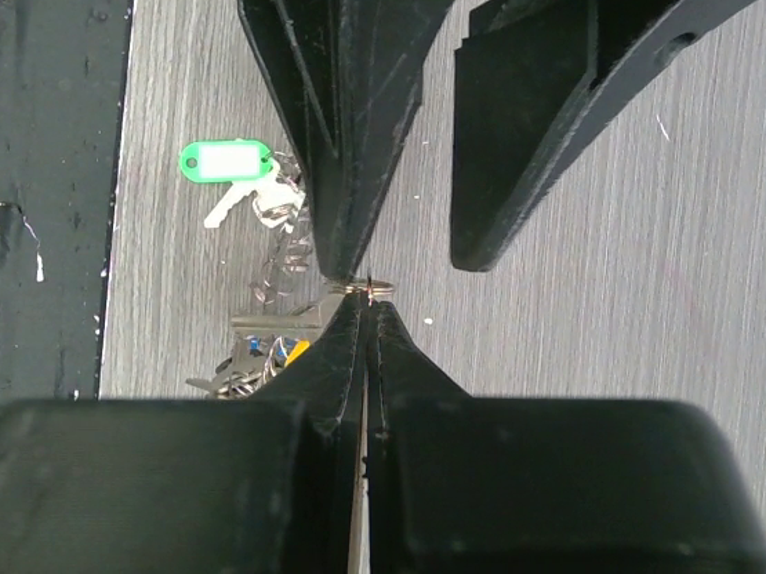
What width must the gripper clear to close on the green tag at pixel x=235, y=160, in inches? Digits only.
0.9

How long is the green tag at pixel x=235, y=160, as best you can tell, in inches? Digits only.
1.9

